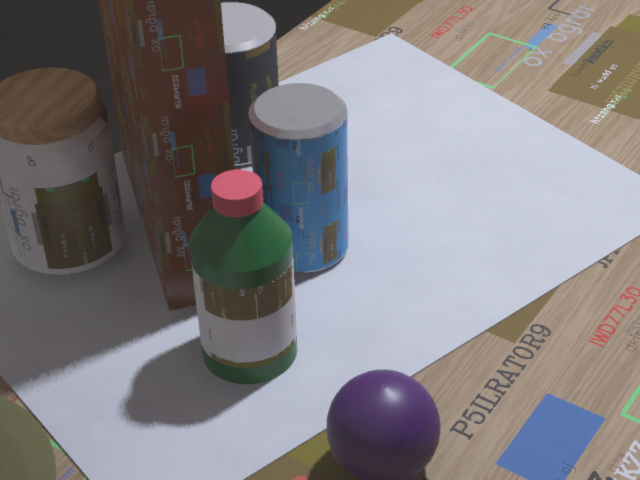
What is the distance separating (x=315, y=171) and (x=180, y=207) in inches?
3.66

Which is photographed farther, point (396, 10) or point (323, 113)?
point (396, 10)

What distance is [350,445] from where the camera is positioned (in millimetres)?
691

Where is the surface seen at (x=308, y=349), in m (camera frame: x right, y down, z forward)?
(-0.008, 0.072, 0.814)

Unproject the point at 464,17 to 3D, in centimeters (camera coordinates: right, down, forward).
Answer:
(13.6, -21.0, 116.0)

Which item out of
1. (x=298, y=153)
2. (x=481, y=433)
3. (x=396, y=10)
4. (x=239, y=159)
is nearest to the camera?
(x=481, y=433)

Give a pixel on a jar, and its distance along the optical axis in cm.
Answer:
(58, 172), 81.7 cm

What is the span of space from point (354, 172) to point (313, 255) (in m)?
0.129

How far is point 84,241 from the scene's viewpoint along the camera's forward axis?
859 mm

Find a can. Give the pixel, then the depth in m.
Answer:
(304,168), 0.812 m

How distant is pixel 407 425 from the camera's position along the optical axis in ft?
2.252

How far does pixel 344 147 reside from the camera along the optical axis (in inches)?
32.56

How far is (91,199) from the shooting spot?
843 mm

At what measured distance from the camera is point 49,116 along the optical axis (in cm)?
80.6

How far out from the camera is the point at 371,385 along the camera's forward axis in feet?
2.291

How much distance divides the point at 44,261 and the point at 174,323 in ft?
0.351

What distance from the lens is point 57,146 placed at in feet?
2.653

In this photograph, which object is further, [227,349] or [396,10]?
[396,10]

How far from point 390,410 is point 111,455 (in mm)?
180
